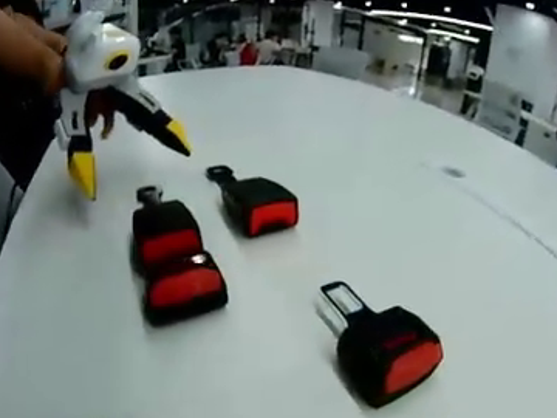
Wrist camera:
* **point-to-point distance pixel [386, 25]–pixel [23, 253] (centimeters):** 607.0
* **depth of pixel [336, 358] (centimeters):** 18.7
* **greater camera distance (pixel [293, 359], pixel [441, 20]):** pixel [441, 20]
* **distance between pixel [441, 20] and pixel [336, 358] (centimeters):** 619.0
* **pixel [386, 25] or pixel [71, 291] in front:** pixel [71, 291]
* **sensor-to-pixel [307, 259] distance (centimeters):** 27.1
* **dist pixel [307, 259] to pixel [293, 359] (centimeters):** 10.0
